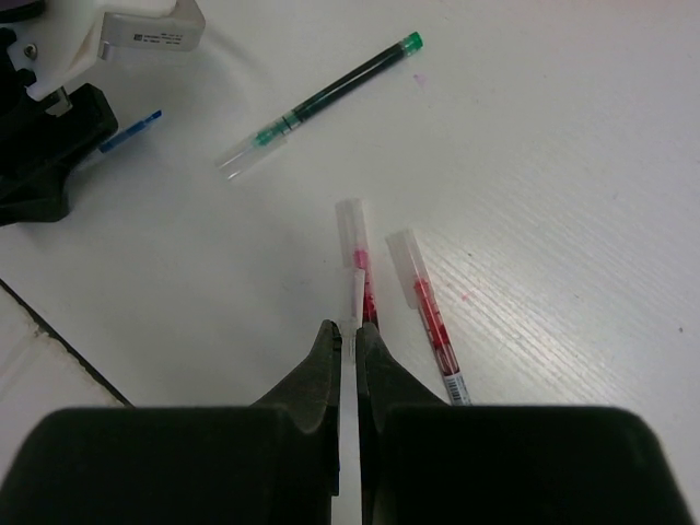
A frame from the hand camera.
Prompt: Quick one: depth of point (36, 267)?
Options: 57 cm | 13 cm | 27 cm
Response: 27 cm

Prompt: If I'm looking through this camera, how far away is point (450, 365)?
Options: 13 cm | 24 cm
Response: 24 cm

Prompt: What is the depth value of point (651, 23)?
Options: 114 cm | 52 cm | 24 cm | 248 cm
Response: 24 cm

Prompt: Please compute the straight-line distance between point (435, 201) and point (154, 79).
Options: 19 cm | 9 cm | 4 cm
Response: 19 cm

Prompt: What is the Euclidean distance between point (36, 267) and point (211, 330)?
Options: 3 cm | 4 cm | 7 cm | 12 cm
Response: 12 cm

Prompt: Is point (154, 79) more than 15 cm from where the picture was taken?
Options: No | Yes
Response: Yes

Prompt: Am I right that point (35, 166) is closer to the camera than point (435, 201), or not?
Options: Yes | No
Response: Yes

